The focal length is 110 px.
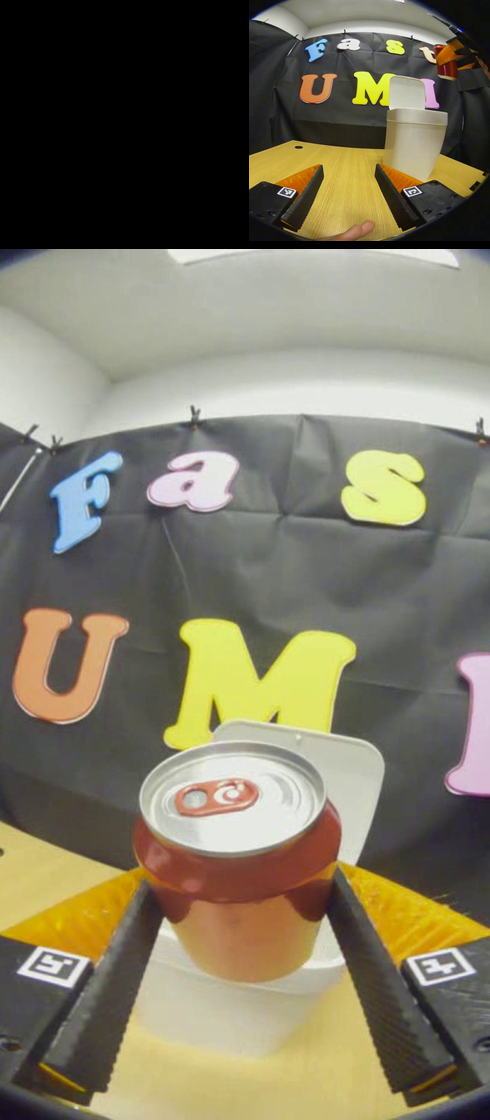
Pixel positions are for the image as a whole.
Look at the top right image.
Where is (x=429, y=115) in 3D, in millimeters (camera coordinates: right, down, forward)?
(172, -17, 267)

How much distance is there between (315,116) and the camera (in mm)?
662

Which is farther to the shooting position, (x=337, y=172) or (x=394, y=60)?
(x=394, y=60)

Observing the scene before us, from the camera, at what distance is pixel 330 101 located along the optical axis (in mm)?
692

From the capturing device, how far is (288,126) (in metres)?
0.63

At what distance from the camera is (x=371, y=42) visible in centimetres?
77.6

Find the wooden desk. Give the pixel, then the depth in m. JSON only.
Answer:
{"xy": [271, 164], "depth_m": 0.243}

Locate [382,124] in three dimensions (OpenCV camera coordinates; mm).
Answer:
(89, 29, 725)

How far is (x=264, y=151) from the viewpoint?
30.4 cm

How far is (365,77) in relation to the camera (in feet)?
2.44

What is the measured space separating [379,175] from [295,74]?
955 millimetres

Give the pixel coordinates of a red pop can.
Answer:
(447, 68)

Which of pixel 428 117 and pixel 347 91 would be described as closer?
pixel 428 117

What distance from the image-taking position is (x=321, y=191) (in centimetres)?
20.9

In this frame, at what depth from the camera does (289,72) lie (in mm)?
625

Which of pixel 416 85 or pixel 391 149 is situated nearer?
pixel 391 149

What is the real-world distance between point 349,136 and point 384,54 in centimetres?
84.8

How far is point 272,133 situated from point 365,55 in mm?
1074

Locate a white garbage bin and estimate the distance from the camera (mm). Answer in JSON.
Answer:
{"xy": [414, 144], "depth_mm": 274}

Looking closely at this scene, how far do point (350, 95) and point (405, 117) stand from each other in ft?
1.75
